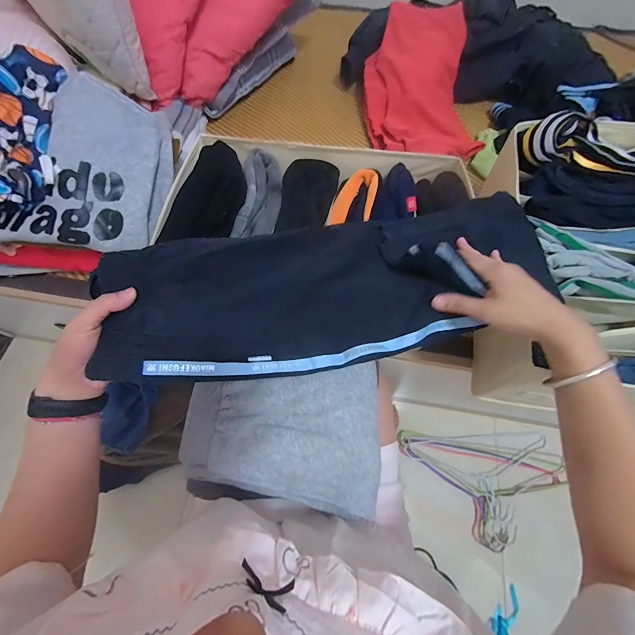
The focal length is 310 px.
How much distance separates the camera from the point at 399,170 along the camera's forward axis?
1.518 ft

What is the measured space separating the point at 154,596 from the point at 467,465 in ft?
2.542

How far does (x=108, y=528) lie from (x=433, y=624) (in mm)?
799

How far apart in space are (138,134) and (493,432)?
0.992 meters

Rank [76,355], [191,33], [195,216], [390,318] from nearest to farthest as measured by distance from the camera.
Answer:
[76,355]
[390,318]
[195,216]
[191,33]

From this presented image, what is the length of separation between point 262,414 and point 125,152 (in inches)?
16.62

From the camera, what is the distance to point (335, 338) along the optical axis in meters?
0.348

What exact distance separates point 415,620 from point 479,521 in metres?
0.641

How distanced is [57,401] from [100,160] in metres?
0.348

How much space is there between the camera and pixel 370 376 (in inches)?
16.31

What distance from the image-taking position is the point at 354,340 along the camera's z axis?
0.350 meters

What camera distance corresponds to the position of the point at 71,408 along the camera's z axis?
0.299 m

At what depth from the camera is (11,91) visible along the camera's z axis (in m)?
0.442

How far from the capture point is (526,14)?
2.467 feet

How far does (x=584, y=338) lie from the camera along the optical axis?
0.907 feet

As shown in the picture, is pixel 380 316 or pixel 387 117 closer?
pixel 380 316

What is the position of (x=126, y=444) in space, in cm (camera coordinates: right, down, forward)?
(-37.5, 25.0, 61.0)

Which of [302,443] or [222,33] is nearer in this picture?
[302,443]

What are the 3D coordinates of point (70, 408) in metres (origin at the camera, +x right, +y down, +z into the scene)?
(-0.238, 0.088, 0.298)

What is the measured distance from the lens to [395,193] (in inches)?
18.39

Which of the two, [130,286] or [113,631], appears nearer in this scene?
[113,631]

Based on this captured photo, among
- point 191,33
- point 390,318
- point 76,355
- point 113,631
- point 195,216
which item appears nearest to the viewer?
point 113,631

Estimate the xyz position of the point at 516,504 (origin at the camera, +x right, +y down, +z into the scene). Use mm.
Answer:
(464, 435, 723)
